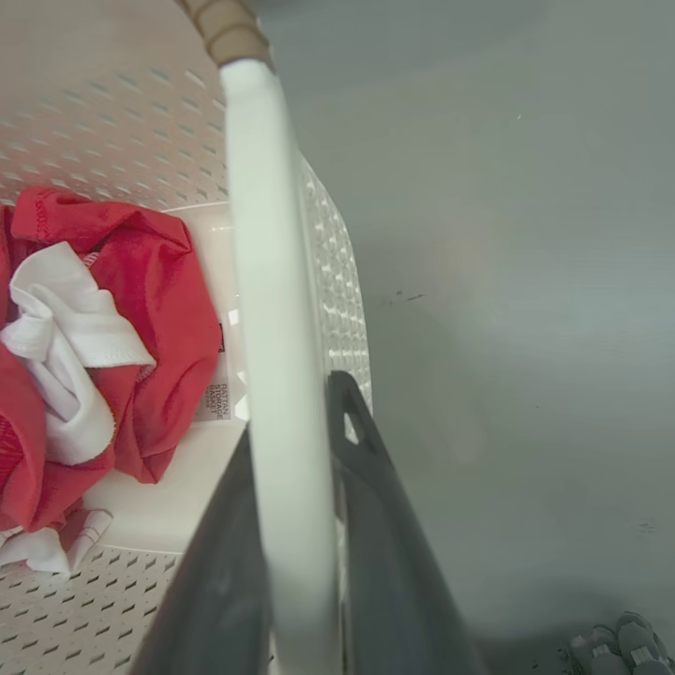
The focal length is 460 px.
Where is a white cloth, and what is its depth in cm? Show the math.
Pixel: (68, 336)
Edges: (39, 252), (111, 438)
Apparent size = √((111 - 39)² + (438 - 252)²) = 199 px
Actual size ≈ 8.8 cm
Distance from the camera = focal length · actual size / apparent size = 460 · 8.8 / 199 = 20.3 cm
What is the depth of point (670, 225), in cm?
30.3
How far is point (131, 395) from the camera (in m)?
0.222
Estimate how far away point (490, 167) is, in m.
0.329
